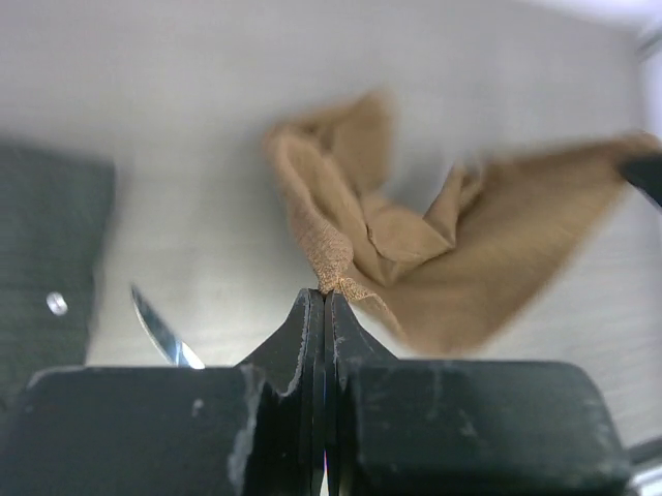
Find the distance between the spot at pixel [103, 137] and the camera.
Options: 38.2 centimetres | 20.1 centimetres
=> 38.2 centimetres
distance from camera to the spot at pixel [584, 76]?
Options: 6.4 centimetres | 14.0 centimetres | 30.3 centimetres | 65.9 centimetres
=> 65.9 centimetres
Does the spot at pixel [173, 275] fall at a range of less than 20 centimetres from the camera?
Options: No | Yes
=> No
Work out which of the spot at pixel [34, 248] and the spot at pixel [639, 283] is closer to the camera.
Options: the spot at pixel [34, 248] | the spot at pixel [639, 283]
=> the spot at pixel [34, 248]
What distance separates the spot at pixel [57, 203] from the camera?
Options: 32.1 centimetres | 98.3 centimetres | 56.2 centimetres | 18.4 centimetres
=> 32.1 centimetres
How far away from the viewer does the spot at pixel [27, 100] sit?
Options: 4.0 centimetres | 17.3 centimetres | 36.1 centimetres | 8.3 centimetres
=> 36.1 centimetres
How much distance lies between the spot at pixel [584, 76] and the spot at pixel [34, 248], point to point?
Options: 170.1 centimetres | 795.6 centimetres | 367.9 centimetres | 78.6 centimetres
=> 78.6 centimetres
